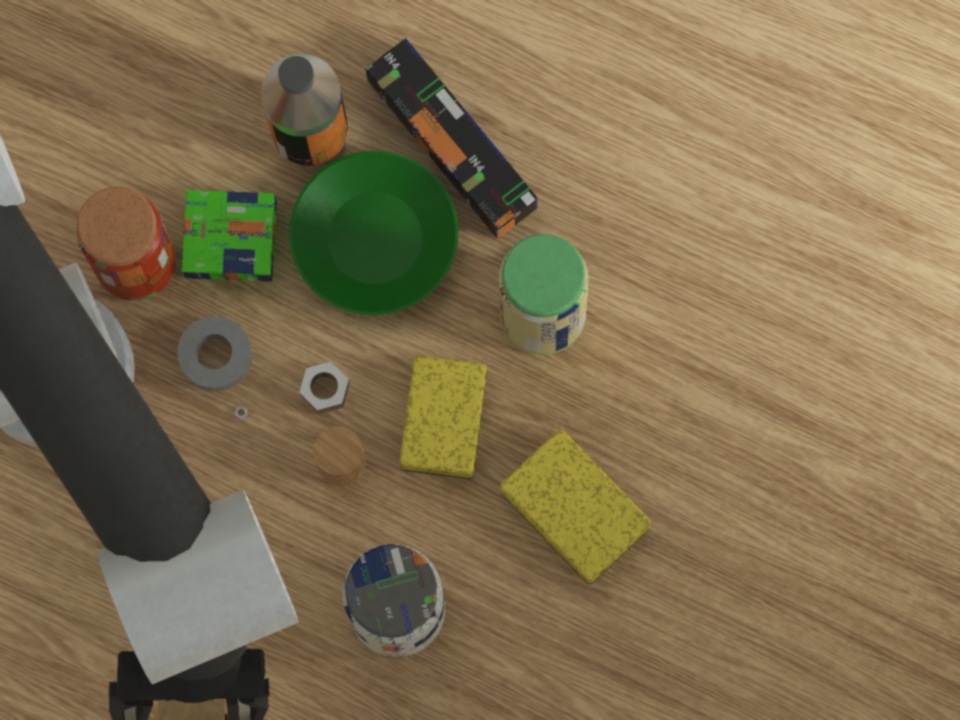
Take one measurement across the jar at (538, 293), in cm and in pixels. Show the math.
Physical size ≈ 7.4 cm
Endpoints: (499, 291), (586, 297)
Size in the image = √((586 - 499)² + (297 - 291)²) = 87 px
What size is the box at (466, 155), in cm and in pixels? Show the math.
Physical size ≈ 19.3 cm
Endpoints: (384, 55), (520, 221)
Size in the image = √((520 - 384)² + (221 - 55)²) = 215 px
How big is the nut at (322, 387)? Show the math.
Physical size ≈ 4.4 cm
Endpoints: (300, 394), (348, 381)
Size in the image = √((348 - 300)² + (394 - 381)²) = 50 px
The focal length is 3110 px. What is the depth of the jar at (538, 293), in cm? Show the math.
Depth = focal length · physical size / size in the image = 3110 · 7.4 / 87 = 264.5 cm
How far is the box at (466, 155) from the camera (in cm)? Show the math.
Depth = focal length · physical size / size in the image = 3110 · 19.3 / 215 = 279.2 cm
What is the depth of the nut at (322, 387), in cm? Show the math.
Depth = focal length · physical size / size in the image = 3110 · 4.4 / 50 = 273.7 cm
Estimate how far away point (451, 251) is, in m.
2.744
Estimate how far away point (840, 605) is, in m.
2.694
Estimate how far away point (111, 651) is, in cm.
269.7
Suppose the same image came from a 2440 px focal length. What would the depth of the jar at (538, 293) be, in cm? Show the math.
Depth = focal length · physical size / size in the image = 2440 · 7.4 / 87 = 207.5 cm
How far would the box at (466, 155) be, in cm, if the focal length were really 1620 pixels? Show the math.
Depth = focal length · physical size / size in the image = 1620 · 19.3 / 215 = 145.4 cm
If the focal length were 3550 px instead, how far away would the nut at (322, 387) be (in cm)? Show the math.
Depth = focal length · physical size / size in the image = 3550 · 4.4 / 50 = 312.4 cm
